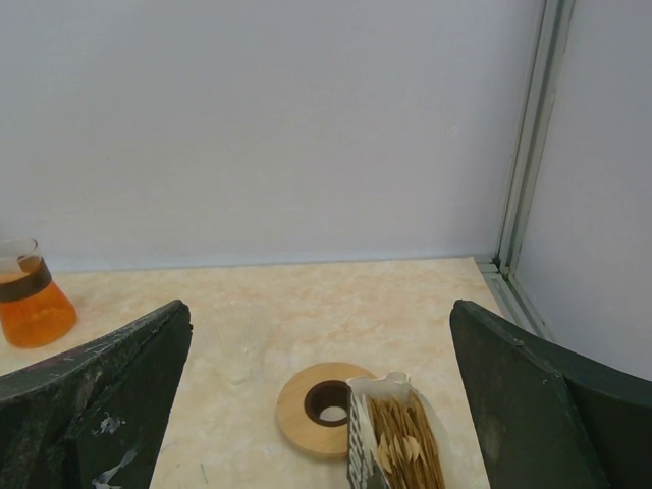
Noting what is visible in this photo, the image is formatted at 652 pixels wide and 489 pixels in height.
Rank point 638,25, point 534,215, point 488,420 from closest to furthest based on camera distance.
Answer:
point 488,420 → point 638,25 → point 534,215

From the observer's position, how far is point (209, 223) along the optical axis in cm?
74.8

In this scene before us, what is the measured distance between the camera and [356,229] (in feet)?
2.480

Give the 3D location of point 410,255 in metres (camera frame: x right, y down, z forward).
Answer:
(0.149, 0.019, 0.781)

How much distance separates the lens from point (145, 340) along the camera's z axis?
11.3 centimetres

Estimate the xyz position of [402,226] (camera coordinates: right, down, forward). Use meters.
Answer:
(0.132, -0.030, 0.753)

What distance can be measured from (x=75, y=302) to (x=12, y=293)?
0.123m

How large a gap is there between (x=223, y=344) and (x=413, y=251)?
367 mm

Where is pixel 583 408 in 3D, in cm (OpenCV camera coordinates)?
(4.4, 2.8, 7.4)

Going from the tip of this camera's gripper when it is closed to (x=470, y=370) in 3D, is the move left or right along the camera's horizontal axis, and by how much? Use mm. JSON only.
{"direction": "right", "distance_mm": 44}

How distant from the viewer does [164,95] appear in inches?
25.29

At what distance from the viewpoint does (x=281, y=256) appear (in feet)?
2.559

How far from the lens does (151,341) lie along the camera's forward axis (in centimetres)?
11.6

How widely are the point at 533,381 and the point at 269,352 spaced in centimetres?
51.0

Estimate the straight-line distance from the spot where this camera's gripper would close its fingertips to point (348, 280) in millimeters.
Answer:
557

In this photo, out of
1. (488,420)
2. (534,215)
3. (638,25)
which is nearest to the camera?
(488,420)

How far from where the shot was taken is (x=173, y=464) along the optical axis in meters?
0.446

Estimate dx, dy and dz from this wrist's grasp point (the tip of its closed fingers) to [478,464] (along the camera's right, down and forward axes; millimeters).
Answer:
(152, 196, 281)

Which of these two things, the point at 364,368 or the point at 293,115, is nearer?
the point at 364,368

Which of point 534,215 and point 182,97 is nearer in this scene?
point 182,97

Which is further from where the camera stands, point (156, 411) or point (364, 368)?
point (364, 368)

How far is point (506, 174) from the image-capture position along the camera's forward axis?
709 mm

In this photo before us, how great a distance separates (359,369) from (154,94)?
1.579 ft

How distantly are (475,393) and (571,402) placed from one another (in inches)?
2.01

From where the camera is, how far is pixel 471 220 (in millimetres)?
749

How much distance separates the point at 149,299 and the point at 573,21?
71.6 cm

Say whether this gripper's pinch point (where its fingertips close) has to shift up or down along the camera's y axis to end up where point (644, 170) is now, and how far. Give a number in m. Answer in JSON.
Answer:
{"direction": "up", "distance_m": 0.098}
